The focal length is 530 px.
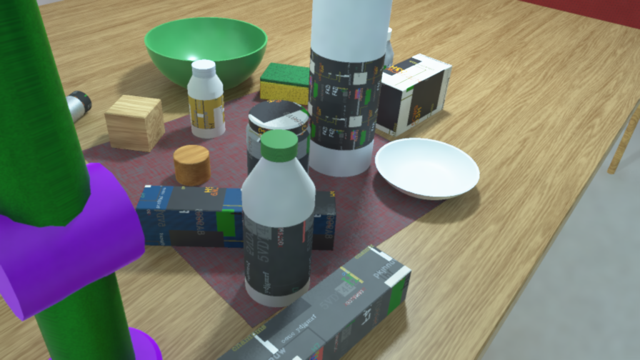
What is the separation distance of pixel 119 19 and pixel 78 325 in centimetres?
91.0

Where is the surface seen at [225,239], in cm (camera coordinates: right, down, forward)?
(-9.8, 6.2, 54.8)

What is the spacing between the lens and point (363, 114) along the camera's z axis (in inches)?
24.69

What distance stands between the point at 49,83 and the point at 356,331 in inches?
12.09

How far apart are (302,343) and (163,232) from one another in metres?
0.21

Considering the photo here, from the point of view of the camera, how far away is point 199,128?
721 millimetres

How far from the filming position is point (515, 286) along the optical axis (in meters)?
0.53

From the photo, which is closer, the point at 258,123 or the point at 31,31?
the point at 31,31

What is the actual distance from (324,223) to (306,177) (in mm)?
106

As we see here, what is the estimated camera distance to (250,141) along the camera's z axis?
57.9 centimetres

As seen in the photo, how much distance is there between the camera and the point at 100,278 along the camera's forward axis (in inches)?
12.65

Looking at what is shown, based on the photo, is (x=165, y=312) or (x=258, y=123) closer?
(x=165, y=312)

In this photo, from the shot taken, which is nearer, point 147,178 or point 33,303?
point 33,303

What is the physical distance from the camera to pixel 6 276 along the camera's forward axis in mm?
268

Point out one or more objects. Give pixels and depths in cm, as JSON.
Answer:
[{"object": "bowl", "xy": [426, 168], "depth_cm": 69.1}, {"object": "box", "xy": [411, 93], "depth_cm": 74.0}, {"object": "bottle", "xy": [206, 101], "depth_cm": 69.6}]

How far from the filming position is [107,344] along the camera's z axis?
348mm

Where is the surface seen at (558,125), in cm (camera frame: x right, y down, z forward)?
(37.1, -8.5, 81.9)

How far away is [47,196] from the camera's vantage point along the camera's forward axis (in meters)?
0.28
